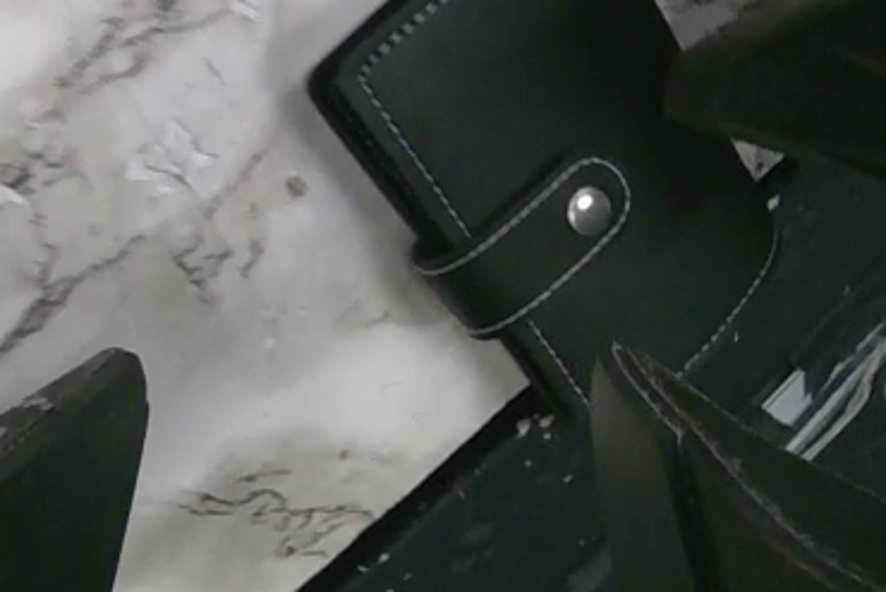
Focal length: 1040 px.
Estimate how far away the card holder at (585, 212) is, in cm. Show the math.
Actual span ≈ 6.3 cm
Edge pixels: (414, 268), (665, 117)
Span in the image = √((665 − 414)² + (268 − 117)²) = 293 px
Distance = focal length × actual span / span in the image = 1040 × 6.3 / 293 = 22.4 cm
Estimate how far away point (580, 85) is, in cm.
21.0
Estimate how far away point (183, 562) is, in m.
0.200
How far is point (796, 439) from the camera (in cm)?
28.3
